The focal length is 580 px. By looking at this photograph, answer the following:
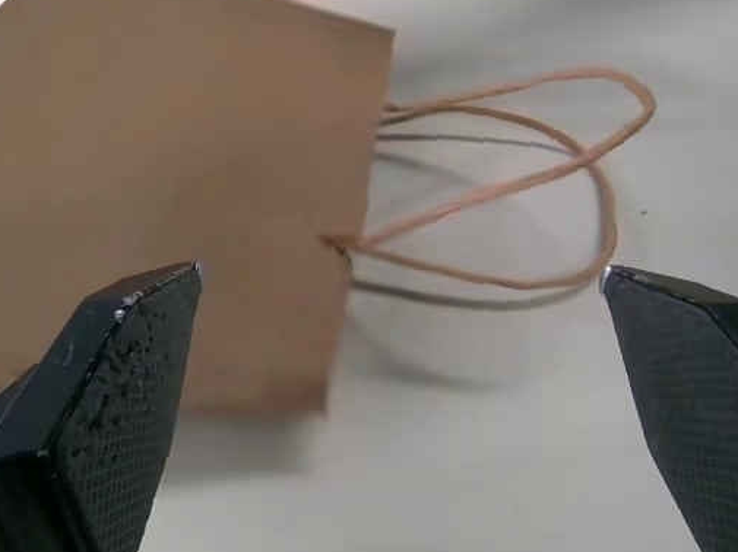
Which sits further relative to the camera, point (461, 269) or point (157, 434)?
point (461, 269)

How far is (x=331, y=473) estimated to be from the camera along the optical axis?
17.5 centimetres

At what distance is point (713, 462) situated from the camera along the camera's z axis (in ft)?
0.245

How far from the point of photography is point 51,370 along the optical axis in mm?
64

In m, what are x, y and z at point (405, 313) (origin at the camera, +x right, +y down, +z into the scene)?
(0.012, 0.013, 0.203)

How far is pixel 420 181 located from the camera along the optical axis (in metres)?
0.235

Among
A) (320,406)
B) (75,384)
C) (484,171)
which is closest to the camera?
(75,384)

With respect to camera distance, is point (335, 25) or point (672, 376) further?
point (335, 25)

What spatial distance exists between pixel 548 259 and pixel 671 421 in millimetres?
126

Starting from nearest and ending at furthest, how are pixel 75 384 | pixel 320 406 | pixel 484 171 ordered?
pixel 75 384 < pixel 320 406 < pixel 484 171

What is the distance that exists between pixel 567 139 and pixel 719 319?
174mm

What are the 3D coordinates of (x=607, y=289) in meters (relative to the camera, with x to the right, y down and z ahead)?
(0.041, 0.002, 0.102)

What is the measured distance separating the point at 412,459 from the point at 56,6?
22.5 centimetres

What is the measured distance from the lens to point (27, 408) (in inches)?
2.34

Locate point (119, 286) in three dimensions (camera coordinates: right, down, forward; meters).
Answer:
(-0.036, 0.002, 0.082)

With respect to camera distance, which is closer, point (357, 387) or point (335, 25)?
point (357, 387)

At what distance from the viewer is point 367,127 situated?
0.771 feet

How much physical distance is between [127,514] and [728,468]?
7.2cm

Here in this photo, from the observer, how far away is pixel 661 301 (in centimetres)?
8.6

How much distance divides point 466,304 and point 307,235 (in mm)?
59

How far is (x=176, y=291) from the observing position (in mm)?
90

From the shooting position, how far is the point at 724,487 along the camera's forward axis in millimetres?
73
